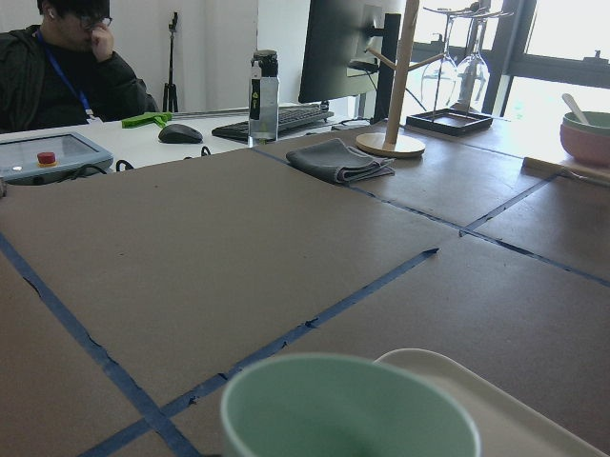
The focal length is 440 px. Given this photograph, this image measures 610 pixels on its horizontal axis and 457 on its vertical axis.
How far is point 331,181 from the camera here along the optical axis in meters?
0.634

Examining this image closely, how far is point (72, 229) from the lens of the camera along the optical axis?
45.0cm

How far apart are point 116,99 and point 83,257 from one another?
4.122 ft

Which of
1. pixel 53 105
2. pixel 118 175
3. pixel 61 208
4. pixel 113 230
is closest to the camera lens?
pixel 113 230

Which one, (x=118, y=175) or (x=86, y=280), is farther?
(x=118, y=175)

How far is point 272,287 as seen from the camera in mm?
380

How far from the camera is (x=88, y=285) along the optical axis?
364mm

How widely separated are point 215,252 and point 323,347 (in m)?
0.163

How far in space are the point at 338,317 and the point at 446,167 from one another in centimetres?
48.2

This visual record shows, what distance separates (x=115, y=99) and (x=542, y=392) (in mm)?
1535

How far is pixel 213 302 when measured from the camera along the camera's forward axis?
354mm

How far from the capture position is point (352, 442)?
21.6cm

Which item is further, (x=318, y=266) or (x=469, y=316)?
(x=318, y=266)

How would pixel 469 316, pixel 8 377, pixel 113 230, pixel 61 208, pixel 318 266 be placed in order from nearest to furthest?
pixel 8 377 < pixel 469 316 < pixel 318 266 < pixel 113 230 < pixel 61 208

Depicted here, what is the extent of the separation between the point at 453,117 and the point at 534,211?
592 mm

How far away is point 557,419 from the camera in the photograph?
27.0 centimetres

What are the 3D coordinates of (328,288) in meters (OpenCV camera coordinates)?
(0.020, 0.050, 0.383)

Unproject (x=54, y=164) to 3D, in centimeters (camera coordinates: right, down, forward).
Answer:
(-46.5, -12.4, 82.2)

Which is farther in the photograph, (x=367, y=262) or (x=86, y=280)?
(x=367, y=262)

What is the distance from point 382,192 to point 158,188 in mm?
298

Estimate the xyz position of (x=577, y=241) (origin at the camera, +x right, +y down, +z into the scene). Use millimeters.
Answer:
(312, 12, 509)

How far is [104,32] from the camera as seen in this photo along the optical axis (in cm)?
144.2

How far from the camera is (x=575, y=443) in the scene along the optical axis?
25.1cm
